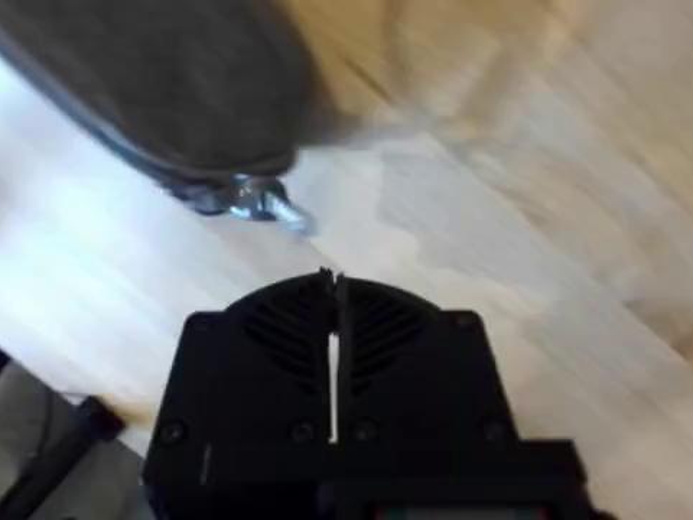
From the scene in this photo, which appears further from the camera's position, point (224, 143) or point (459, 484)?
point (224, 143)

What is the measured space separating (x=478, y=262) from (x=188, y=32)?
6.56 inches

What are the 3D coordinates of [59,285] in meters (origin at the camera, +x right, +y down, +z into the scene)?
(-0.220, 0.019, 0.398)

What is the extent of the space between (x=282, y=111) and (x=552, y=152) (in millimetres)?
115

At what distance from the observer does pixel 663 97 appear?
196 millimetres

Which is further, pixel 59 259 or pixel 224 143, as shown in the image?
pixel 59 259

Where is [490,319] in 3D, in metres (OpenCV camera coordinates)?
(0.074, 0.031, 0.275)

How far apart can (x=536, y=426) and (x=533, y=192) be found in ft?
0.477

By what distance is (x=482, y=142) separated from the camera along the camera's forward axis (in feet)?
0.745

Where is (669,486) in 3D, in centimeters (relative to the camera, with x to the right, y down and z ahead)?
(17.4, 12.3, 29.4)

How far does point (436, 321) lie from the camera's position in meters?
0.145

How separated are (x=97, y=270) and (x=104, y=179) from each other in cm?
8.2

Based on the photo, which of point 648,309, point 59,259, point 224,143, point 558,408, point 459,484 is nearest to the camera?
point 459,484

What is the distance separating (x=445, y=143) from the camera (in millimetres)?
233

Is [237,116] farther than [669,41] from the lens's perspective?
Yes

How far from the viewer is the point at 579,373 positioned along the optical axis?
274 mm

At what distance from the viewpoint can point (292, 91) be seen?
0.758 ft

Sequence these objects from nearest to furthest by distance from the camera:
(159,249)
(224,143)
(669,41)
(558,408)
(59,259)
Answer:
(669,41) < (224,143) < (558,408) < (159,249) < (59,259)

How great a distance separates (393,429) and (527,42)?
16.0 centimetres

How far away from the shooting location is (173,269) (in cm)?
34.1

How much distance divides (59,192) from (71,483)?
291 millimetres

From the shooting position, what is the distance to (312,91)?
0.242 metres

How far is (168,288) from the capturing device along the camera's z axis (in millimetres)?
354
